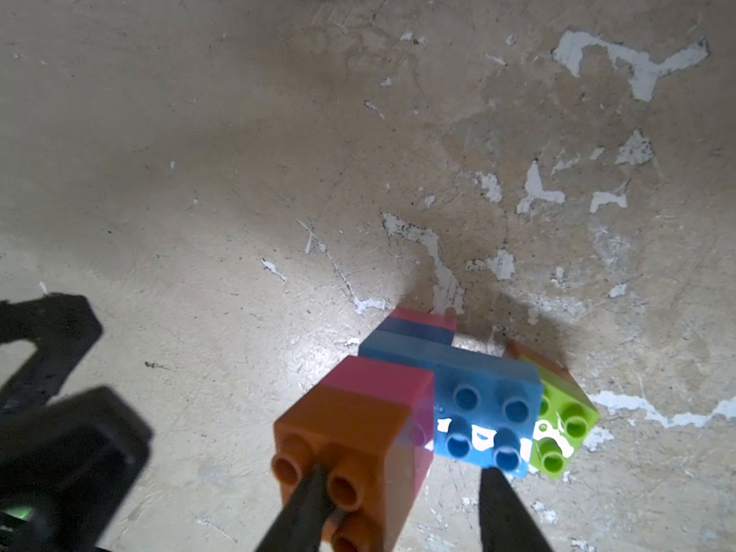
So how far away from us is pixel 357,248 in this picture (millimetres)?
The camera is 190 millimetres from pixel 357,248.
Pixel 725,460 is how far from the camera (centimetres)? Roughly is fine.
Maybe 17 centimetres.
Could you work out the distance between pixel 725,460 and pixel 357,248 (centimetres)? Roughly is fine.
I'd say 20 centimetres.
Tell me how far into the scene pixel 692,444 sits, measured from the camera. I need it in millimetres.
Somewhere near 171 millimetres.
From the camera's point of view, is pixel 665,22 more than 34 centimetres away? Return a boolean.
false
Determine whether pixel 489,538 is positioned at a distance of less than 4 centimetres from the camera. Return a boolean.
false
